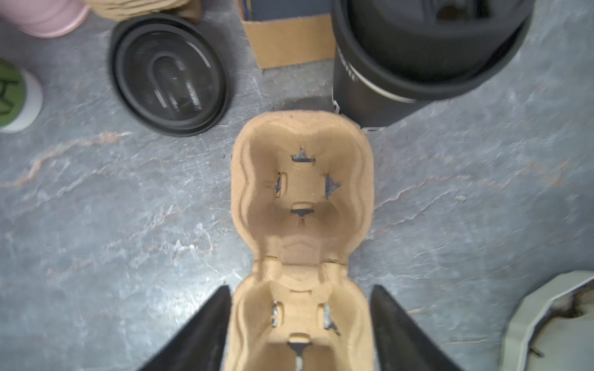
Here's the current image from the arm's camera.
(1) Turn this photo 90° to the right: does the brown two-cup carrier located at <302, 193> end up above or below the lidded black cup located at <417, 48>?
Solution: above
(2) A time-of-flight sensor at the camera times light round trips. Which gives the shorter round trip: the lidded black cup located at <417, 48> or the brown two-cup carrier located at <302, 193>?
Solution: the lidded black cup
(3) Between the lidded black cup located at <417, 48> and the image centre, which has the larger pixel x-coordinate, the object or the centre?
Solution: the object
